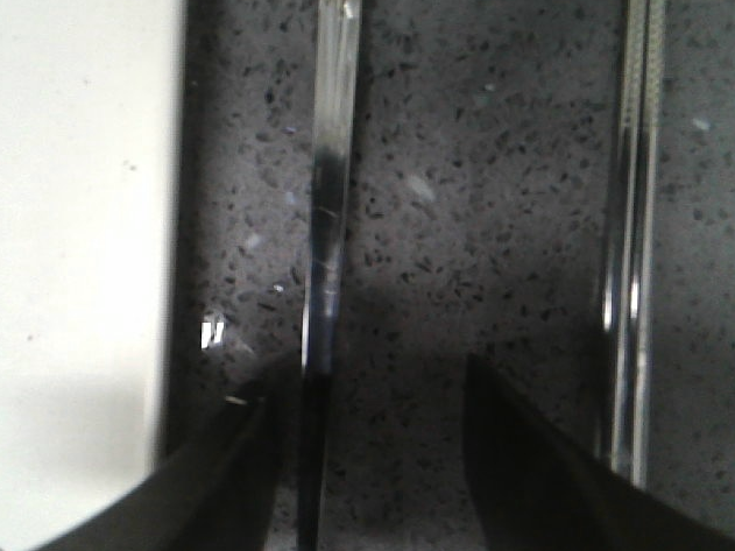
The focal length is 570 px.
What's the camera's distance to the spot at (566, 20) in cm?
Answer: 12.1
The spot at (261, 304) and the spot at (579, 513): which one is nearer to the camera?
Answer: spot at (579, 513)
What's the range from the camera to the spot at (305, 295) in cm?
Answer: 12.4
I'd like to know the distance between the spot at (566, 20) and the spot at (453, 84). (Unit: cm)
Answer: 2.7
